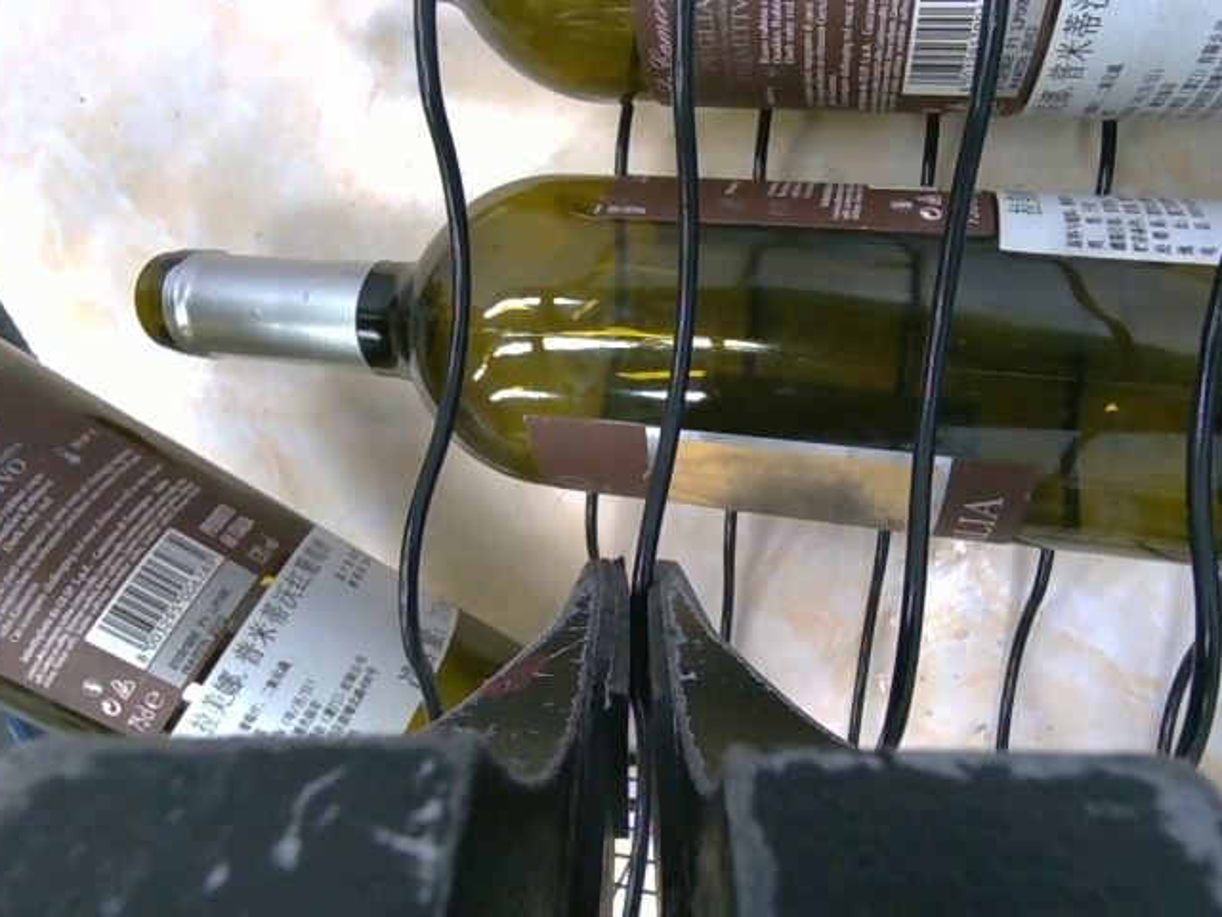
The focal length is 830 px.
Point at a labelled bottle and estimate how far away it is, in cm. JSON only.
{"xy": [1085, 281], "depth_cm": 15.0}
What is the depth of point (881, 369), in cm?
15.7
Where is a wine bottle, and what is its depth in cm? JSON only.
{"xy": [84, 577], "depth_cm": 17.2}
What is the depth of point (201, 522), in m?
0.188
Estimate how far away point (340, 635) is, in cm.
19.0
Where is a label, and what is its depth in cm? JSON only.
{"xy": [1169, 230], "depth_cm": 15.2}
